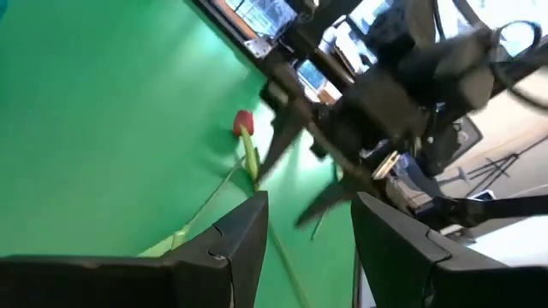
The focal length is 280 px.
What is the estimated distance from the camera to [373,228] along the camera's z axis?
0.082m

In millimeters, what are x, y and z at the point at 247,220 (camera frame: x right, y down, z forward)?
(-9, 19, 83)

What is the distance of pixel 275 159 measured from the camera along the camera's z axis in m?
0.255

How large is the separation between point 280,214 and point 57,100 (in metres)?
0.314

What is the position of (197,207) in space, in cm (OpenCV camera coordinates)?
(-9.5, 6.1, 33.4)

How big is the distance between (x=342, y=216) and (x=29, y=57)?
52.9 centimetres

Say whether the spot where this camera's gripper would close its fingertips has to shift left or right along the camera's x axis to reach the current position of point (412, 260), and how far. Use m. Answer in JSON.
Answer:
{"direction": "right", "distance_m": 0.021}

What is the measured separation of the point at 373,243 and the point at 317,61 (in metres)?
0.984

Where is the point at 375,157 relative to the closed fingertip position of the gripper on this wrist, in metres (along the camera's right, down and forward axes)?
(0.089, -0.018, 0.169)

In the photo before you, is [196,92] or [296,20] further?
[296,20]

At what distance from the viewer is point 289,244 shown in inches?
16.03

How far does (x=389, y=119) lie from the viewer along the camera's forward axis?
0.227 m

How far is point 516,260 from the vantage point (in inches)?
92.54

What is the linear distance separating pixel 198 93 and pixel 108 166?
21.6 cm

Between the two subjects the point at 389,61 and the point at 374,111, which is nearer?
the point at 374,111

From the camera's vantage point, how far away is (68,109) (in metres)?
0.293

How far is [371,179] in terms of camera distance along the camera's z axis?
26.7cm

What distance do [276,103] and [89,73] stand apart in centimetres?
24.5

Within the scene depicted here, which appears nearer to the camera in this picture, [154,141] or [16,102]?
[16,102]

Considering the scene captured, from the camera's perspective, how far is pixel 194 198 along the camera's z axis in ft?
1.112

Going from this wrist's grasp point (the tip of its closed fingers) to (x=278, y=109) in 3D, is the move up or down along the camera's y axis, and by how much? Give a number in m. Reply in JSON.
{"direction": "up", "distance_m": 0.066}

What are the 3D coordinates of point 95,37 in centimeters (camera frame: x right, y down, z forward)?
(-24.9, -16.5, 37.7)

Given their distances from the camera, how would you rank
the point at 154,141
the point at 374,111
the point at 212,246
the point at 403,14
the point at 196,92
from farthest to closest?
the point at 196,92 → the point at 154,141 → the point at 403,14 → the point at 374,111 → the point at 212,246

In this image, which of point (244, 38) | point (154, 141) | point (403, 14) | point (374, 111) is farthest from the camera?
point (244, 38)

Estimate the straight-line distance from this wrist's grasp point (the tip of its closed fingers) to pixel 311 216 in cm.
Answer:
15.7

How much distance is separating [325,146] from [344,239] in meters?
0.307

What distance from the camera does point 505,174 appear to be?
105.96 inches
